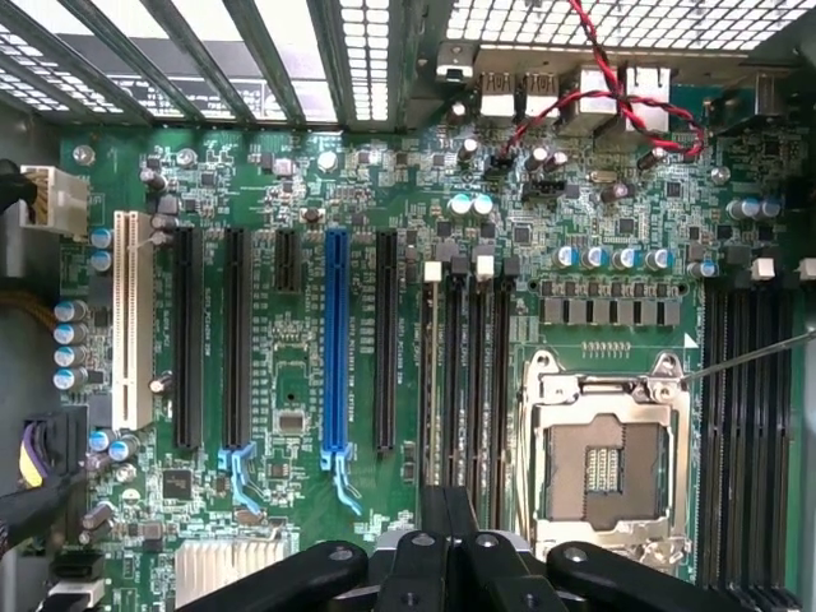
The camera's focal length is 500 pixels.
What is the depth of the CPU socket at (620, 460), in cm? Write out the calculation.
True size ≈ 7.7 cm
Edges: (517, 458), (687, 462)
Apparent size = √((687 - 517)² + (462 - 458)²) = 170 px
Distance from the camera = focal length × true size / apparent size = 500 × 7.7 / 170 = 22.6 cm
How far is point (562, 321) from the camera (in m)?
0.214
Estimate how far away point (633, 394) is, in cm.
21.7
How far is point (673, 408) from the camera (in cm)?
21.8
